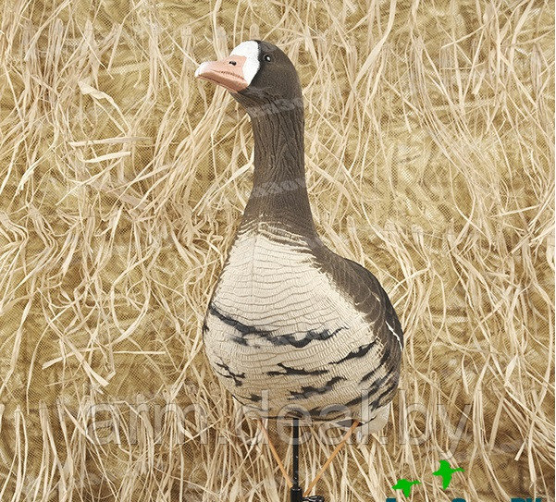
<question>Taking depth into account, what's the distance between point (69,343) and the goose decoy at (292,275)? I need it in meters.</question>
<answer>0.574 m</answer>
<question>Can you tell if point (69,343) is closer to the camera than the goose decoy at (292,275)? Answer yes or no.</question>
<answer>No</answer>
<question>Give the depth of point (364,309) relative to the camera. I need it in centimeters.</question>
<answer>127.7 cm</answer>
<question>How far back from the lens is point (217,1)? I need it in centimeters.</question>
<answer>163.9 cm</answer>
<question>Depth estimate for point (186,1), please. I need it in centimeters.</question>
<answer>168.1 cm</answer>
